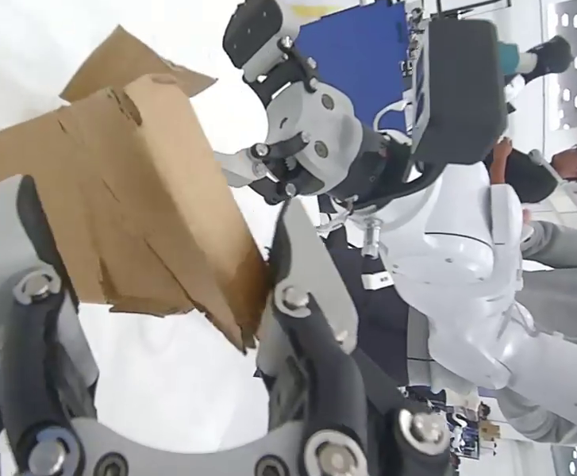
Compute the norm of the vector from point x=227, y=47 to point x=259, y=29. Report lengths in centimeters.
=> 3.3 cm.
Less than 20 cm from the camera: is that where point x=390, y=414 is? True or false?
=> True.
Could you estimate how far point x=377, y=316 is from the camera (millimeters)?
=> 1035 mm.
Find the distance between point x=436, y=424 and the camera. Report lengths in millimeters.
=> 83 mm.
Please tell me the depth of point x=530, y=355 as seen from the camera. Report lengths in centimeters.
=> 46.7 cm.
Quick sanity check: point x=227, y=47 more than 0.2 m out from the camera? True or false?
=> True.
